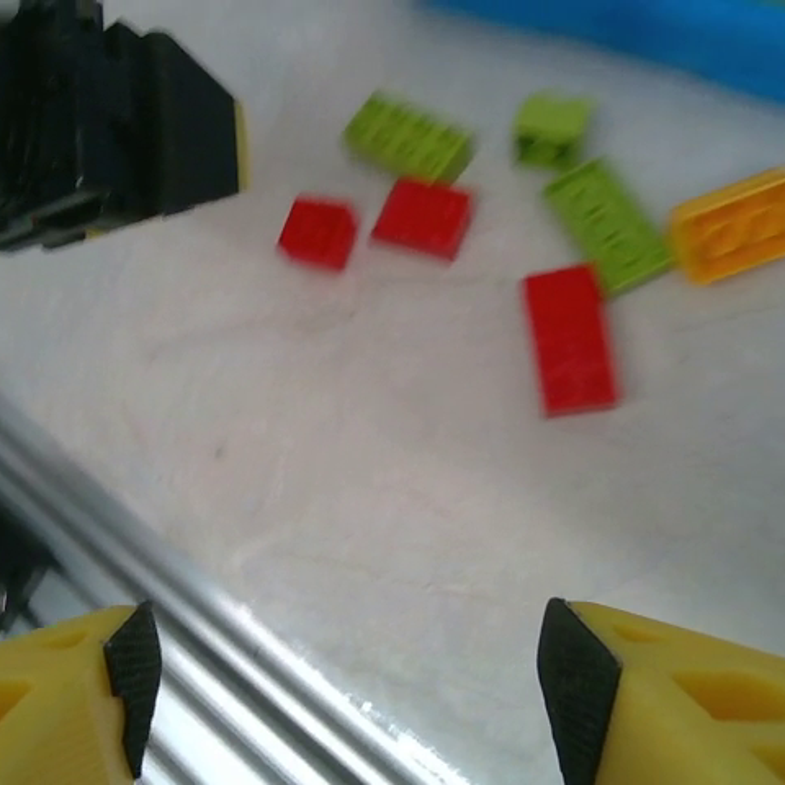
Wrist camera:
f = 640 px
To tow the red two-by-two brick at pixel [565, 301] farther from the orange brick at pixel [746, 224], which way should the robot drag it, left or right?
left
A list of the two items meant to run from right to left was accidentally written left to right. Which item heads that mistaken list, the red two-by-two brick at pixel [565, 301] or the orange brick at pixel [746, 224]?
the red two-by-two brick
